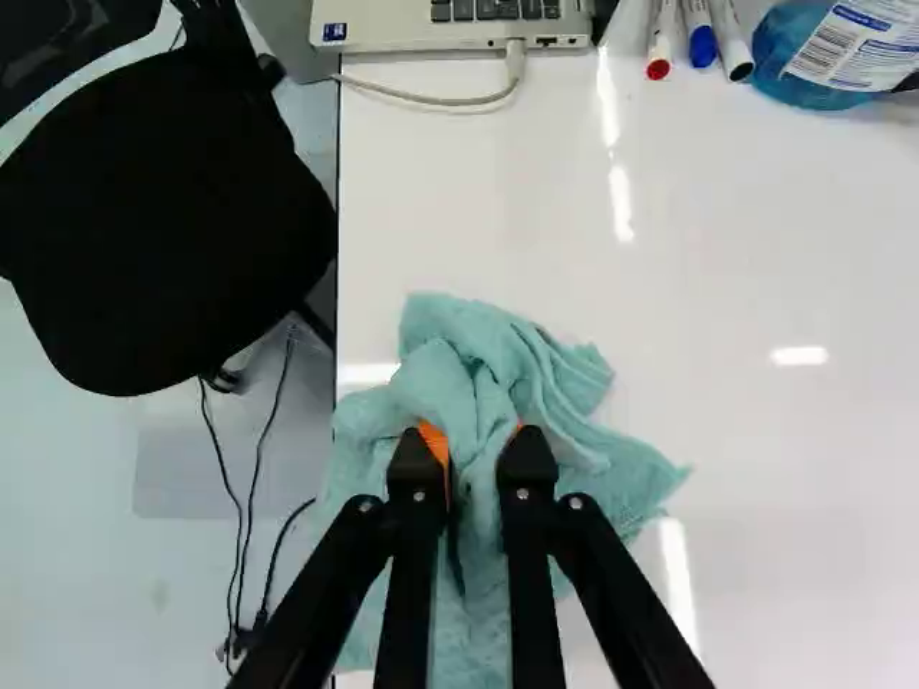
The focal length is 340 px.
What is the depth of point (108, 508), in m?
0.944
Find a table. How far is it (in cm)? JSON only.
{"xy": [804, 504], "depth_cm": 20.0}
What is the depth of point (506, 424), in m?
0.147
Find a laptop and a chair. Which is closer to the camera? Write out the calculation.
Laptop: at (418, 25), depth ≈ 25.9 cm
Chair: at (167, 237), depth ≈ 47.2 cm
Compare the depths: 25.9 < 47.2
Closer to the camera: laptop
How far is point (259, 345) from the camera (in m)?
1.023
